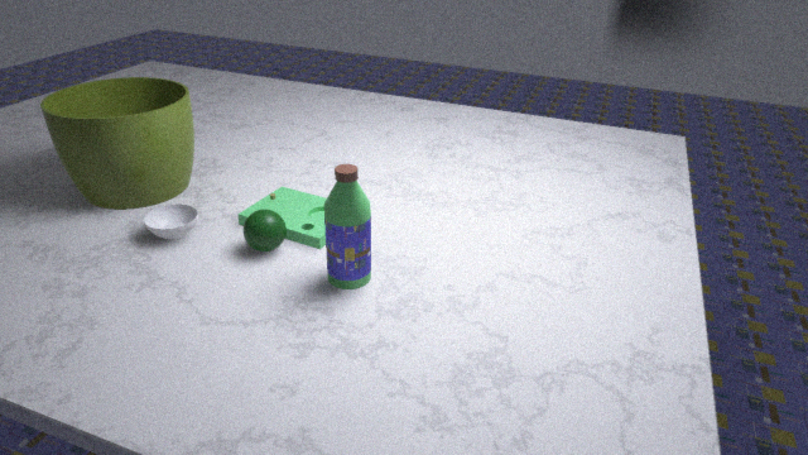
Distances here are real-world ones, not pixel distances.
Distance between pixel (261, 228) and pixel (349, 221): 0.164 metres
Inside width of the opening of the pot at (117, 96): 0.217 metres
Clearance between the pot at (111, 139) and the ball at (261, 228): 0.205 metres
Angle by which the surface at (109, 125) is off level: 89 deg
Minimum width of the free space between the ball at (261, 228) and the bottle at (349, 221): 0.087 metres
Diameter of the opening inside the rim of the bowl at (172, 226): 0.078 metres
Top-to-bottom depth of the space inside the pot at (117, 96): 0.166 metres
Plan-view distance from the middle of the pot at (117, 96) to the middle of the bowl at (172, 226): 0.205 metres
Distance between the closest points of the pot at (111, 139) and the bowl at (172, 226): 0.063 metres
